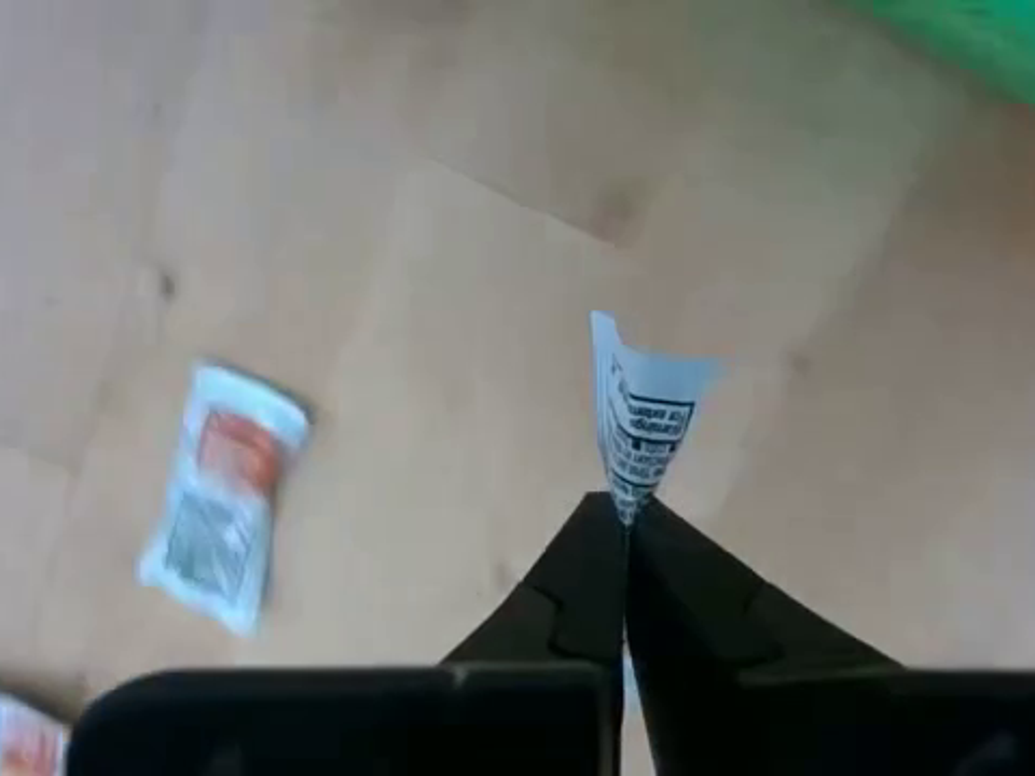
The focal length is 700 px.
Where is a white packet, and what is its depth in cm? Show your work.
Position in the image: (246, 423)
Edges: (171, 482), (271, 511)
Size in pixels = √((271 - 171)² + (511 - 482)²) = 104 px
True size ≈ 2.3 cm
Depth = focal length · true size / size in pixels = 700 · 2.3 / 104 = 15.5 cm
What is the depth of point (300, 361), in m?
0.15
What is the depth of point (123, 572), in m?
0.17
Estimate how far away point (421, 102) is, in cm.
13.5
